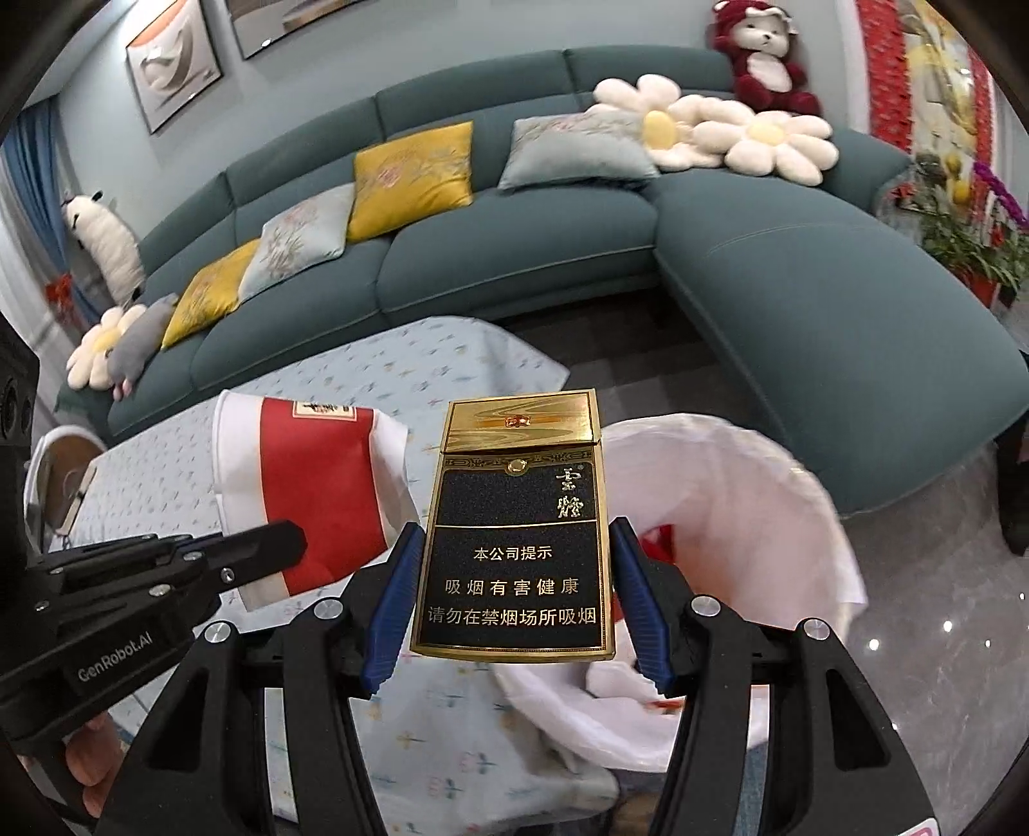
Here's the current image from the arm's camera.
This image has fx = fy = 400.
Grasp planning: width of the gold-and-black cigarette pack at (518, 534)? Report lengths in centimeters. Just the number.
5.1

Need the closer of the gold-and-black cigarette pack at (518, 534) and the white bag at (739, 514) to the camera.
gold-and-black cigarette pack

How far from the camera would you say the teal sectional sofa at (804, 308) is? Report lengths in centimeters. Just the number.
44.0

